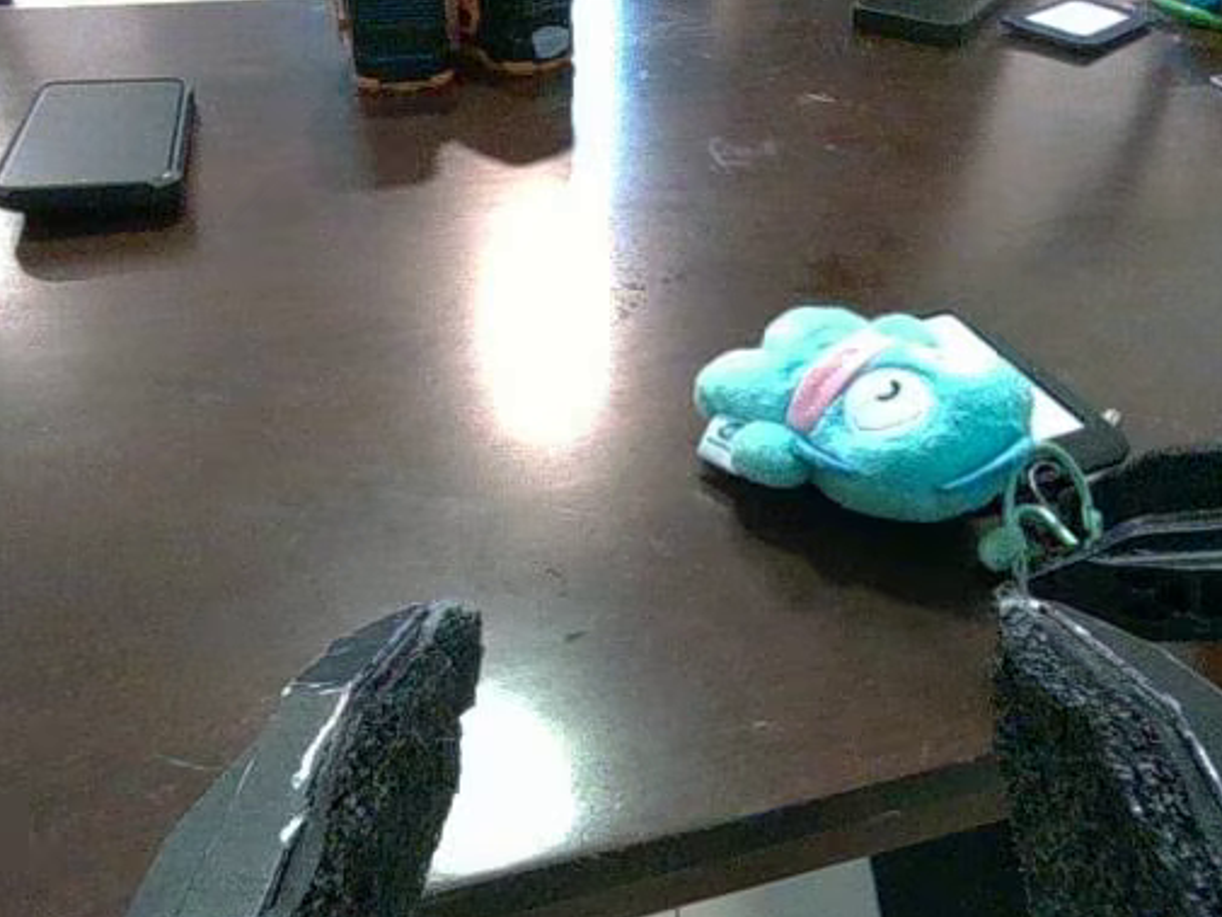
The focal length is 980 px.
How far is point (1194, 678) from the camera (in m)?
0.084
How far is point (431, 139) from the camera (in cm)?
48.4
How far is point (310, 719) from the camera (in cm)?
8.3
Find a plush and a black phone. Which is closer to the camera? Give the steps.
Plush: pixel (891, 412), depth ~ 26.0 cm
Black phone: pixel (102, 146), depth ~ 43.6 cm
Depths: 26.0 < 43.6
Closer to the camera: plush
